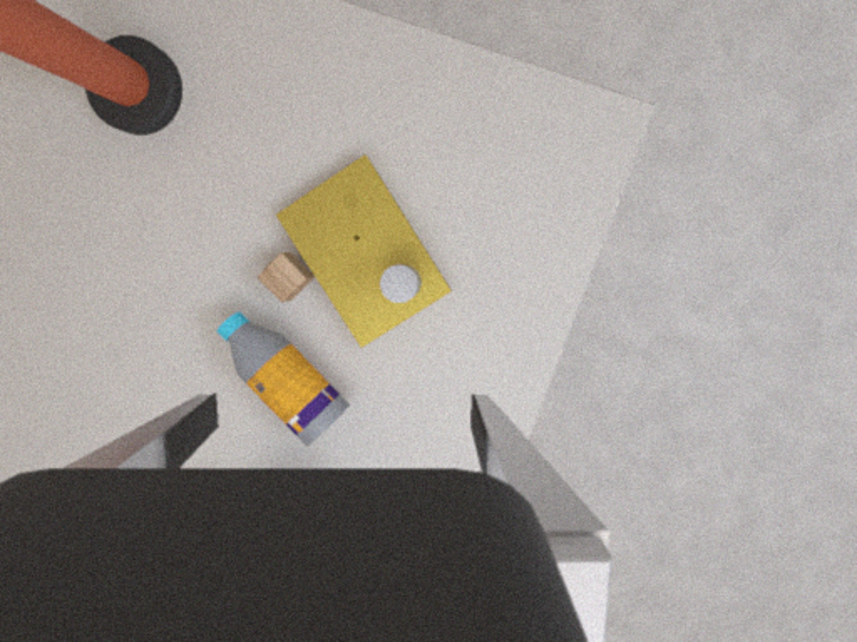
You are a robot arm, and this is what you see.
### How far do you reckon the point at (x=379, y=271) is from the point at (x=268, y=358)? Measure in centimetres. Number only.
13

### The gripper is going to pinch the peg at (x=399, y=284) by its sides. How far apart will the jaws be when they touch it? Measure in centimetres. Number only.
3

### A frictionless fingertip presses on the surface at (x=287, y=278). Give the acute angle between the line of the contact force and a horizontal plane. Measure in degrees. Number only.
89

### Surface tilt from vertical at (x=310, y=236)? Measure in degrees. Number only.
90

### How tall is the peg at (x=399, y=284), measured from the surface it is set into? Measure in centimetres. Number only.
5

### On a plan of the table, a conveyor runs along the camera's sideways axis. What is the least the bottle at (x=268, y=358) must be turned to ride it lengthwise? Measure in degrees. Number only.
47

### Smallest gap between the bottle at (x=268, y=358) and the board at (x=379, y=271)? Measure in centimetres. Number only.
5

